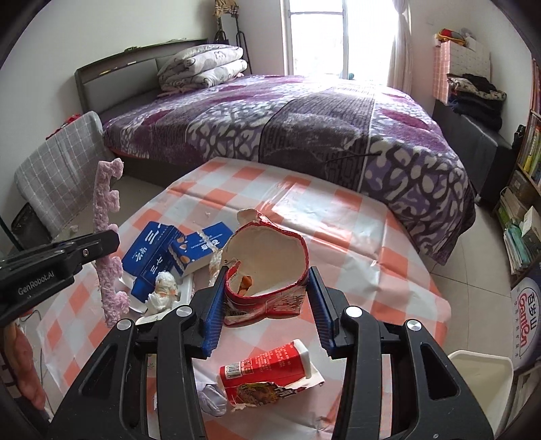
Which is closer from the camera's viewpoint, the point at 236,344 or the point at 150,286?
the point at 236,344

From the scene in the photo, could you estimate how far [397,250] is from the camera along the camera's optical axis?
0.303 metres

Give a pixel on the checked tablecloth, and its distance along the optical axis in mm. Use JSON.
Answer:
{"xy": [355, 237], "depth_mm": 314}

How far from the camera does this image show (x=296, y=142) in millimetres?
462

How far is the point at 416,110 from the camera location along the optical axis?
2.159 ft

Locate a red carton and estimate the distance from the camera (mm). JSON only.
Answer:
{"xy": [267, 367], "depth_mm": 161}

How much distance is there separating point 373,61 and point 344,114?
2024 mm

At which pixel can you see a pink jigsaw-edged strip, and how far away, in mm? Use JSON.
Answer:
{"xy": [107, 273], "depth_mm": 124}

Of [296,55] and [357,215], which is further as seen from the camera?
[296,55]

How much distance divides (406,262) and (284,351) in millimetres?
246

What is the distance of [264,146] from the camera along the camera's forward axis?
50.4 cm

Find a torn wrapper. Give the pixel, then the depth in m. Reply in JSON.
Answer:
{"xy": [260, 393], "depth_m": 0.143}

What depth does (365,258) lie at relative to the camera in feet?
0.925

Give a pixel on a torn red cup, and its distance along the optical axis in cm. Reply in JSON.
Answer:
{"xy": [267, 271], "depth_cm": 11.1}

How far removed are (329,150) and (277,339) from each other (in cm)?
38.9

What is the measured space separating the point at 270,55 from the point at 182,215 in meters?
2.575

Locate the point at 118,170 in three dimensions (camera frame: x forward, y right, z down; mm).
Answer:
(132, -122, -41)

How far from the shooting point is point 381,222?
347 mm

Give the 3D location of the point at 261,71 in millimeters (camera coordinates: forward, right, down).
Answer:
(2157, -111, -1906)

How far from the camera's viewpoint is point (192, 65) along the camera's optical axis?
3.729 feet

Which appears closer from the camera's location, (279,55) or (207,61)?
(207,61)

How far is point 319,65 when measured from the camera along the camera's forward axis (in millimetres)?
1939
